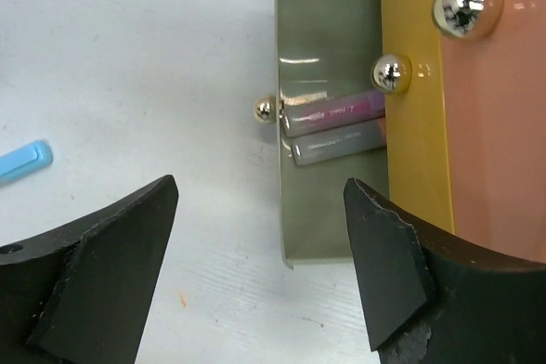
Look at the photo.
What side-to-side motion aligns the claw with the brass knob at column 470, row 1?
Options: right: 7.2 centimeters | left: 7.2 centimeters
right: 7.2 centimeters
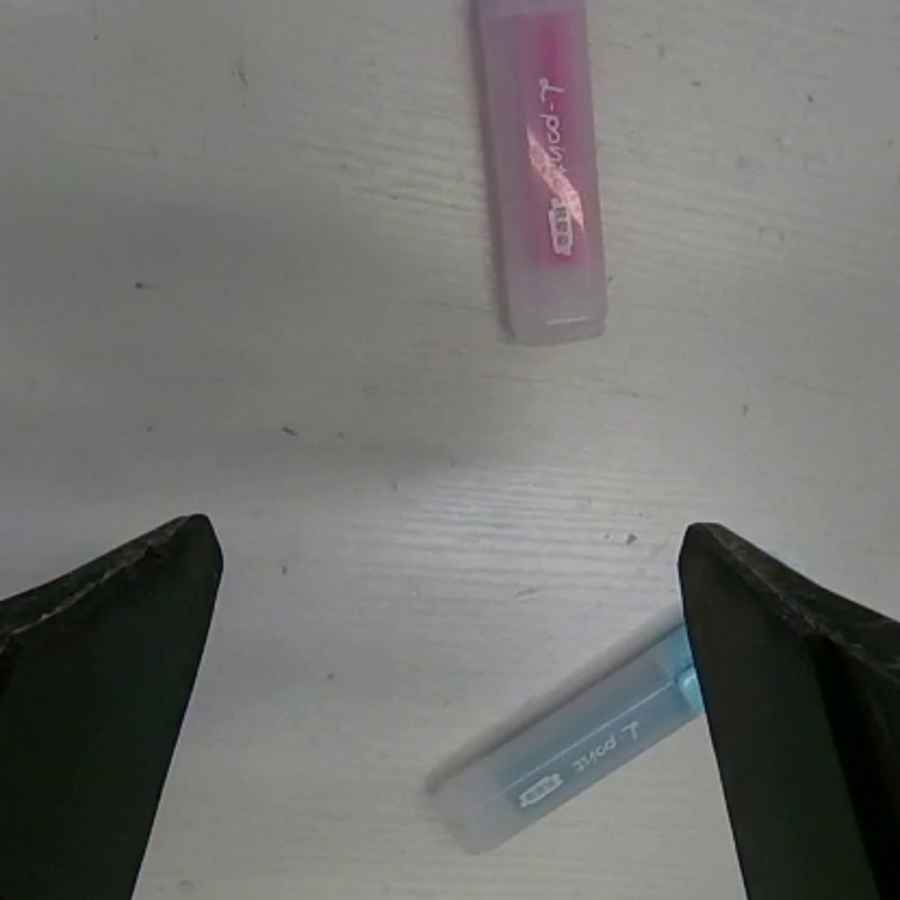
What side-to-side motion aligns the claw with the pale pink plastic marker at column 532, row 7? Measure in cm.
Right: 1.7 centimeters.
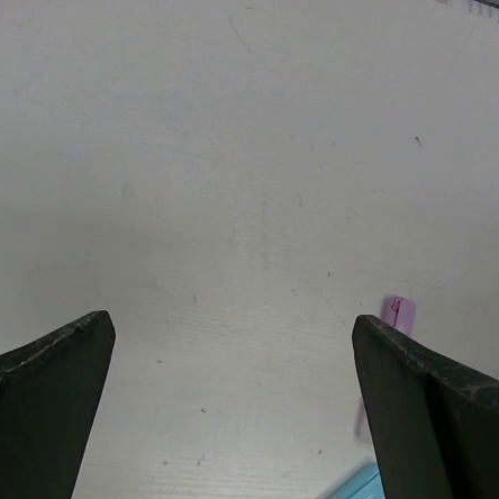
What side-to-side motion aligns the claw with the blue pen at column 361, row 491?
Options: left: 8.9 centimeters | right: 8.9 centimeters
right: 8.9 centimeters
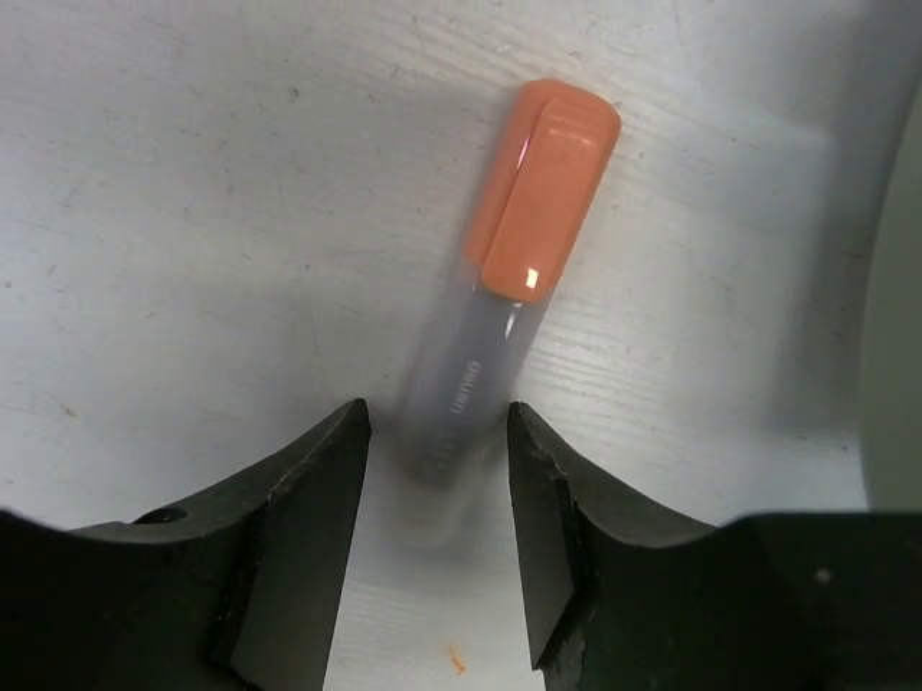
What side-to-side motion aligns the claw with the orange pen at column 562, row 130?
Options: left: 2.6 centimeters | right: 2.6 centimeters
right: 2.6 centimeters
